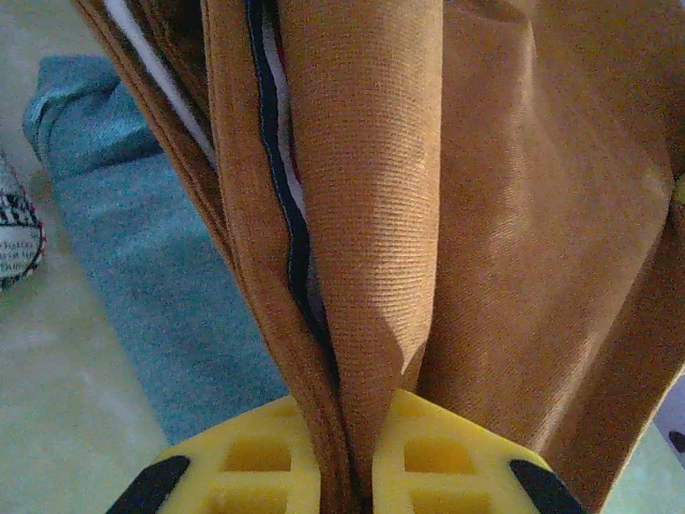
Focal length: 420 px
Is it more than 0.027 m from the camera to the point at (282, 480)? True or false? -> true
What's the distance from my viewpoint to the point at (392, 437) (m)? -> From where the picture was taken, the point at (392, 437) is about 0.069 m away.
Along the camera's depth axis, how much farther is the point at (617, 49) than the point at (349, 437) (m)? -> Along the optical axis, the point at (617, 49) is offset behind the point at (349, 437) by 0.163 m.
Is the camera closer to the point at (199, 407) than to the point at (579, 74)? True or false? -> true
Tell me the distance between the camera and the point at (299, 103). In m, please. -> In this image, the depth of the point at (299, 103) is roughly 0.072 m.
